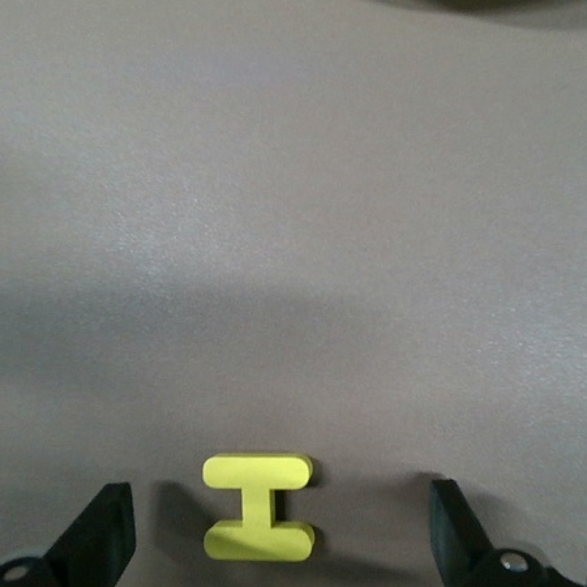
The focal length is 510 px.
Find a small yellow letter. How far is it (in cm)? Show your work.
Location: (253, 538)
Edges: (258, 454), (258, 560)
Span in the image = 560 - 454 = 106 px
Physical span ≈ 3.0 cm
Depth = focal length * physical span / span in the image = 510 * 3.0 / 106 = 14.4 cm
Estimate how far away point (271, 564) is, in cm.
15.3
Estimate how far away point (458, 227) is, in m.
0.152
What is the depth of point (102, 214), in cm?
16.6
